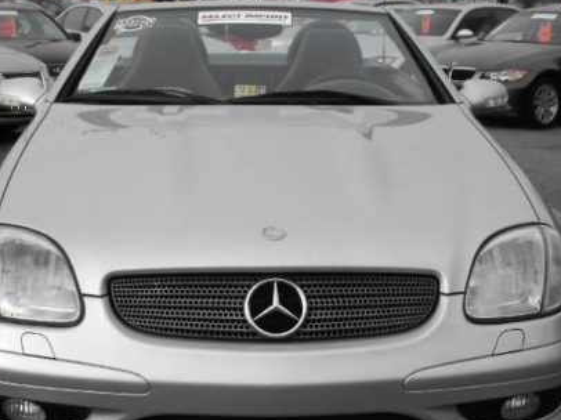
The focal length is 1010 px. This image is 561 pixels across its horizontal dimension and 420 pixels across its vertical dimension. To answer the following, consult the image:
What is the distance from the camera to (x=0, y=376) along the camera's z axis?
2.50m

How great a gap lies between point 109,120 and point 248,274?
3.86 feet

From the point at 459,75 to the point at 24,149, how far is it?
9.61 meters

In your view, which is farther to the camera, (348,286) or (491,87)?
(491,87)

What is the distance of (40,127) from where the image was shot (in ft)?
11.2

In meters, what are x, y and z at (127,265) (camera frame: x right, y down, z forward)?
(-0.38, 0.14, 2.51)

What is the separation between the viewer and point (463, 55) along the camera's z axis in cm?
1253

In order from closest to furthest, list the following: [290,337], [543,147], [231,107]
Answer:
[290,337] → [231,107] → [543,147]

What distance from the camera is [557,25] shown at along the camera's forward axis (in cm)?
1294

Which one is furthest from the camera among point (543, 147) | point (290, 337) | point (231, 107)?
point (543, 147)

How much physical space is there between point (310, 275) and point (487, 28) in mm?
13878

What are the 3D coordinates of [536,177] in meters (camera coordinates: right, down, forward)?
(2.19, -0.28, 8.60)

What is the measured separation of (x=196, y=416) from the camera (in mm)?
2415

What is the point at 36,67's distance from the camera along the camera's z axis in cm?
1058

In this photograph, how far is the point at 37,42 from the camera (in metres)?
12.8

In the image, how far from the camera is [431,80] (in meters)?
3.98

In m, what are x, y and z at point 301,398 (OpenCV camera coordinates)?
(0.05, 0.45, 2.38)

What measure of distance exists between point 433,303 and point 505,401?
33cm

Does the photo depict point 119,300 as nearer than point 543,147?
Yes

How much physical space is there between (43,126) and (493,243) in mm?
1613

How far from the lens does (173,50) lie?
4.00 metres

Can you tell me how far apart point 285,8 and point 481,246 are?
2.08m

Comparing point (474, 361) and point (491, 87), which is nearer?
point (474, 361)
